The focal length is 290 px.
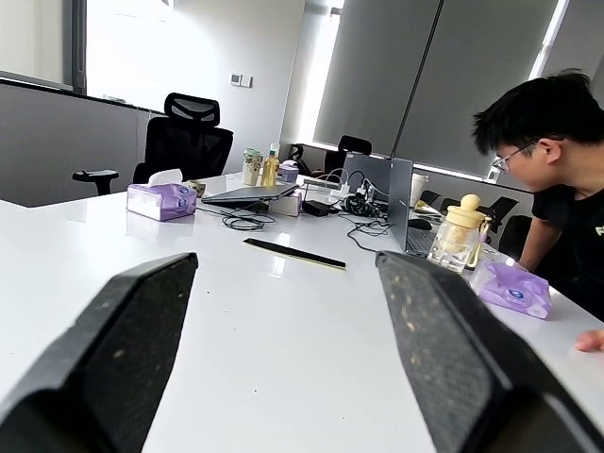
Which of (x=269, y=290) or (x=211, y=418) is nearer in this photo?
(x=211, y=418)

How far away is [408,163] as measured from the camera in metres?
0.728

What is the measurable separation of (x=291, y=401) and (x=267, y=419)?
28 mm

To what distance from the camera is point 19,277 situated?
0.338 meters

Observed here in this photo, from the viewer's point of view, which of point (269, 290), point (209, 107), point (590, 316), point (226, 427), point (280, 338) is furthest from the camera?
point (209, 107)

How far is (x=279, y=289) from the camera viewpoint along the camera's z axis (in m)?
0.441

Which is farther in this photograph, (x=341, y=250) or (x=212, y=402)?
(x=341, y=250)

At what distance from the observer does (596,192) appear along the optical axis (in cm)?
68.5

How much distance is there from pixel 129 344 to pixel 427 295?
0.070 meters

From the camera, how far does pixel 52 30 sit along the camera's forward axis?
4.569 feet

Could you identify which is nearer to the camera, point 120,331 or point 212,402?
point 120,331

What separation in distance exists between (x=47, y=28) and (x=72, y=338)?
206.2 centimetres

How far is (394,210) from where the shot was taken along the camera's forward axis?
0.893 metres

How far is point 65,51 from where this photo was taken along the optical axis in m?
1.489

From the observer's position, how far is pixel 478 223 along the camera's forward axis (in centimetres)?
59.3

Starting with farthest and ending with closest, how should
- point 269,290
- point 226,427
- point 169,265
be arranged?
1. point 269,290
2. point 226,427
3. point 169,265

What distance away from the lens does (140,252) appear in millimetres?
463

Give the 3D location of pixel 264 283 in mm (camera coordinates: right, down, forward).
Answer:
(-48, 64, 448)

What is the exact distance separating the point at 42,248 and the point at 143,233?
0.152 meters

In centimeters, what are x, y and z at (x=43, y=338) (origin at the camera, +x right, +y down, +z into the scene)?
(-23.4, 8.9, 26.6)

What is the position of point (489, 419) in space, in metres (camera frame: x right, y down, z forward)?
(0.034, 0.031, 0.051)

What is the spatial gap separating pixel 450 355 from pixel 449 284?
0.052 feet

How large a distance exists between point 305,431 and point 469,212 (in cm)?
55.0
